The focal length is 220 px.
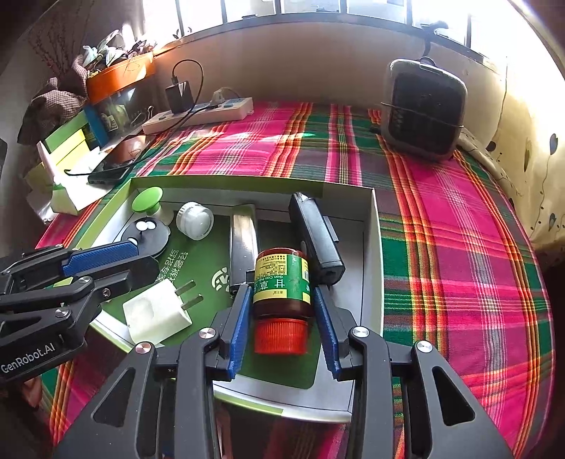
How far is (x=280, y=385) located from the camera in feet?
0.33

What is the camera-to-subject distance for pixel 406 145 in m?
0.24

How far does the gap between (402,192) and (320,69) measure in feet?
1.16

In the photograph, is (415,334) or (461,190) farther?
(461,190)

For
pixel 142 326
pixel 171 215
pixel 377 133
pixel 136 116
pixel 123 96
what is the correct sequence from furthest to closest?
1. pixel 136 116
2. pixel 123 96
3. pixel 377 133
4. pixel 171 215
5. pixel 142 326

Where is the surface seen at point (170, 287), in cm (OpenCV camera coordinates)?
(-7.1, 3.2, 12.5)

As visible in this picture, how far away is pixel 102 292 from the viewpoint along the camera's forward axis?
0.08m

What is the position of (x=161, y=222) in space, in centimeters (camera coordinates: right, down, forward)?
(-10.7, -1.3, 17.4)

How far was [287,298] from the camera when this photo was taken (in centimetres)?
9.9

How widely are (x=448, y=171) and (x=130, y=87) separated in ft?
2.39

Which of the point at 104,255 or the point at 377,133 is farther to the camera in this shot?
the point at 377,133

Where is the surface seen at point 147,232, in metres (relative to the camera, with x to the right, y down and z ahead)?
(-0.114, -0.004, 0.161)

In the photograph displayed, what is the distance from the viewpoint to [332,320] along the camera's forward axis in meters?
0.09

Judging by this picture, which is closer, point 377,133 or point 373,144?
point 373,144

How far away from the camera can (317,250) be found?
12.5 cm

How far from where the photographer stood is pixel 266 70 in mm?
389

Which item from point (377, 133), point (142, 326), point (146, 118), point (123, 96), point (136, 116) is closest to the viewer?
point (142, 326)

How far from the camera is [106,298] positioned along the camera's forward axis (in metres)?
0.08

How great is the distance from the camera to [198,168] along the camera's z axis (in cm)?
24.9

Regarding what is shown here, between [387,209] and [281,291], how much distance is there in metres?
0.14

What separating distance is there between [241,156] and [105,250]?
0.631 feet

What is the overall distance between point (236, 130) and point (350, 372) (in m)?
0.35

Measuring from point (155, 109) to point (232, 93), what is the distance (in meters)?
0.32
